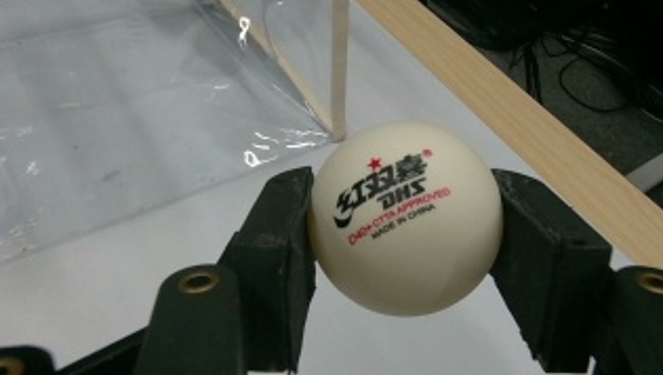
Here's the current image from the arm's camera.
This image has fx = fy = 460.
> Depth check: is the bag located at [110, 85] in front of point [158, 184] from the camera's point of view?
No
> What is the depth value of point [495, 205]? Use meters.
0.088 m
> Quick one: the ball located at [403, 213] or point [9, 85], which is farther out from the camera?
Point [9, 85]
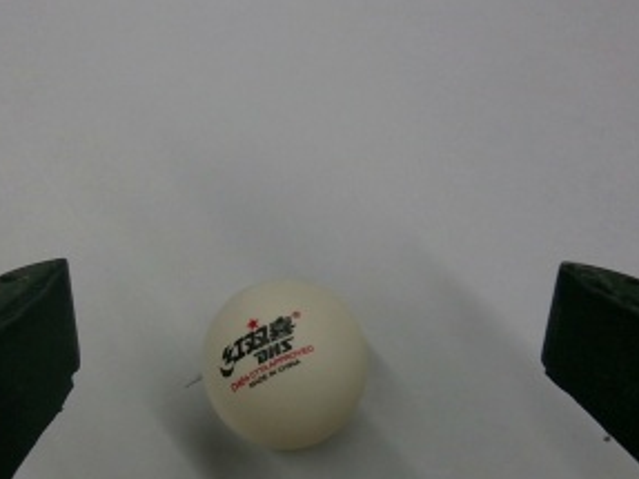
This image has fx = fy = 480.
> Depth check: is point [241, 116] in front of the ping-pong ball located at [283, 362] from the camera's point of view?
No
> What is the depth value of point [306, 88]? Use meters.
0.191 m
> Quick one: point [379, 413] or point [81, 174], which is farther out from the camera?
Point [81, 174]
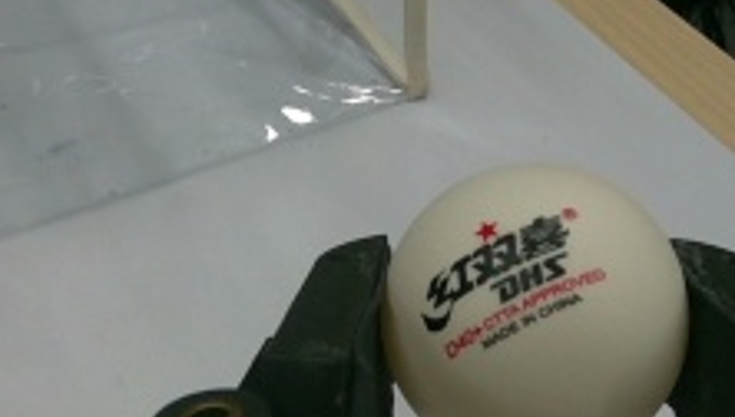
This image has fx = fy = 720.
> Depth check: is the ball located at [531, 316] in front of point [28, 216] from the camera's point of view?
Yes
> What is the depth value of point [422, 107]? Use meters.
0.355 m
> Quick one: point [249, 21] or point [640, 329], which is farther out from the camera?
Point [249, 21]
